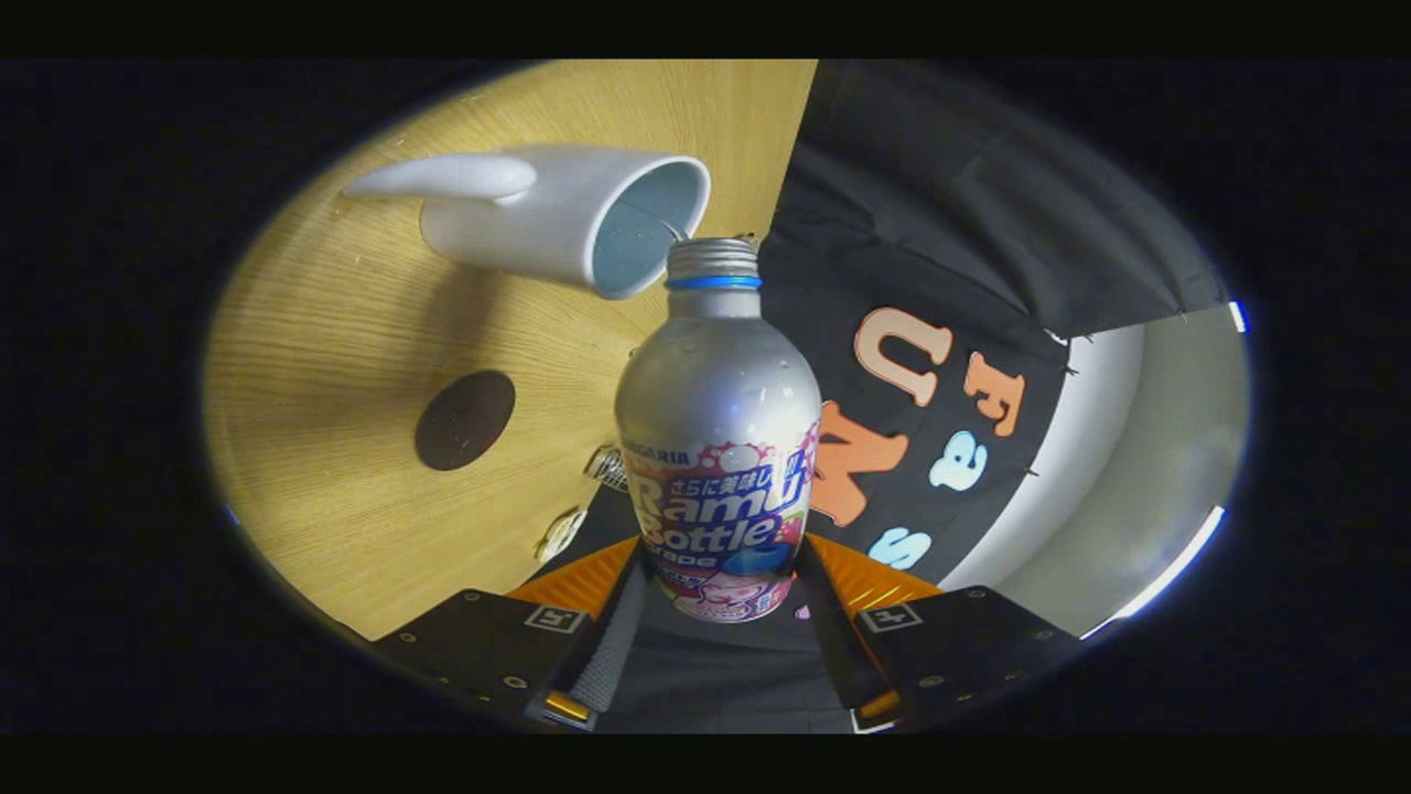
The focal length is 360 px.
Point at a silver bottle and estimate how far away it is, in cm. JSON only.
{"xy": [719, 430], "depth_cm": 8.5}
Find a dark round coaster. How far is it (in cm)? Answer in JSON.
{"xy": [465, 419], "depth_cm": 20.4}
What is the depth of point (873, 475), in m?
0.764
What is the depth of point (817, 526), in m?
0.782
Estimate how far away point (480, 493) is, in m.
0.258
